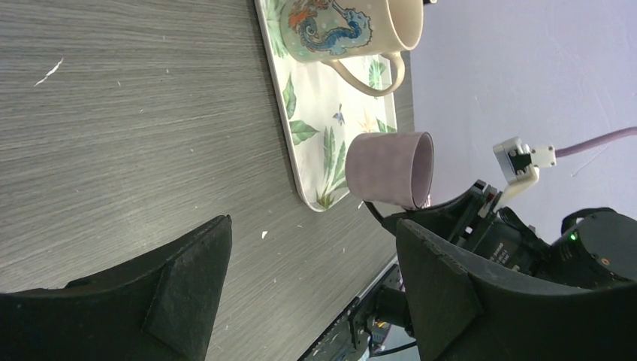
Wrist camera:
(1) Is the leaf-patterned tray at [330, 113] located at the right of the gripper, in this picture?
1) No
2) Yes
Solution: 2)
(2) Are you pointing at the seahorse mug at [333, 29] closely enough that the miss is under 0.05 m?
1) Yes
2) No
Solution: 1)
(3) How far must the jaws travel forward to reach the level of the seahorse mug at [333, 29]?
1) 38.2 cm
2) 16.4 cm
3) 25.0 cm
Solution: 3)
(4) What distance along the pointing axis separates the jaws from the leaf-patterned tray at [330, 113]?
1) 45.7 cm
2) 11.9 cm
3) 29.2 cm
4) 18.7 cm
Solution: 3)
